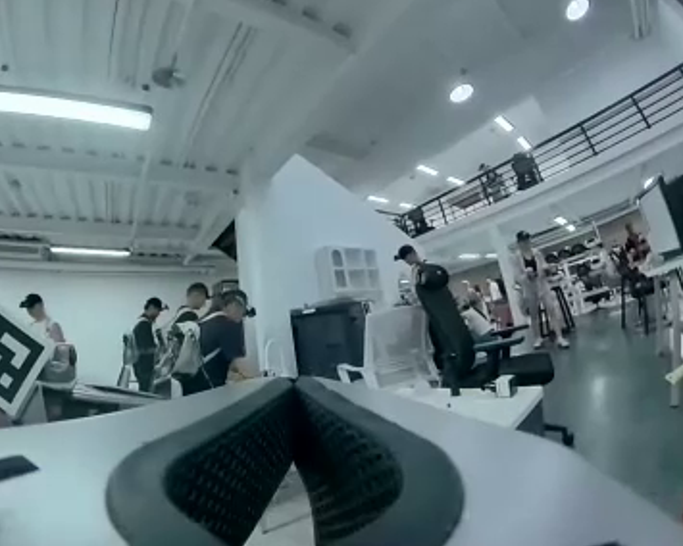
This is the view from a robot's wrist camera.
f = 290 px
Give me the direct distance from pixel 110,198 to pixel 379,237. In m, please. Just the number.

4.17

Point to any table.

503,410

